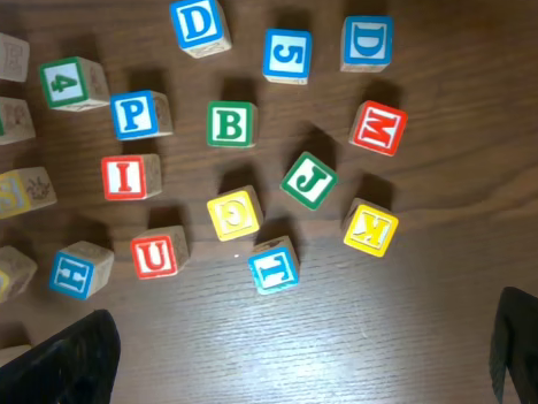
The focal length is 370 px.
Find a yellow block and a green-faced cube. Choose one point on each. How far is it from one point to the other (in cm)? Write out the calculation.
Yellow block: pixel (370, 231), depth ≈ 26.0 cm
Green-faced cube: pixel (74, 77), depth ≈ 25.2 cm
Offset across the image ≈ 22.9 cm
Depth offset = 26.0 − 25.2 = 0.8 cm
Straight-line distance = √(offset across the image² + depth offset²) = √(22.9² + 0.8²) = 22.9 cm
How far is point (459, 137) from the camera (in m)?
0.278
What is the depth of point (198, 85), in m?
0.280
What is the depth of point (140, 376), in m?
0.318
